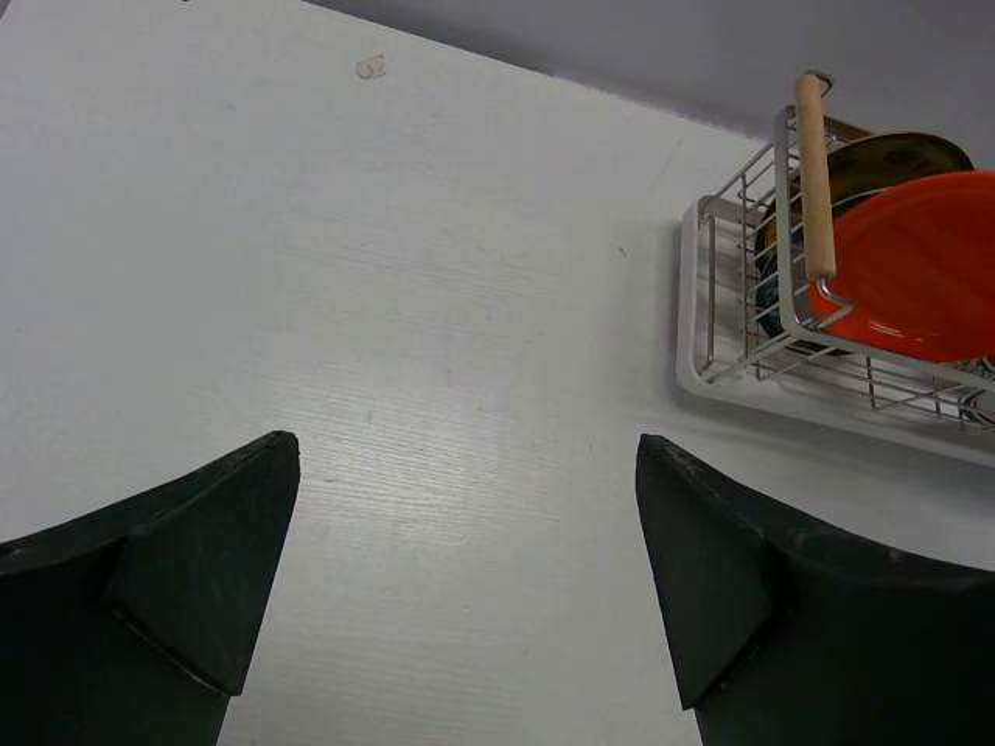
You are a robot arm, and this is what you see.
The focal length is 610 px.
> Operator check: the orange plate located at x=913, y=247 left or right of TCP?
The answer is right.
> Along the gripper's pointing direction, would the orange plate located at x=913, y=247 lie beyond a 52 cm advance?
No
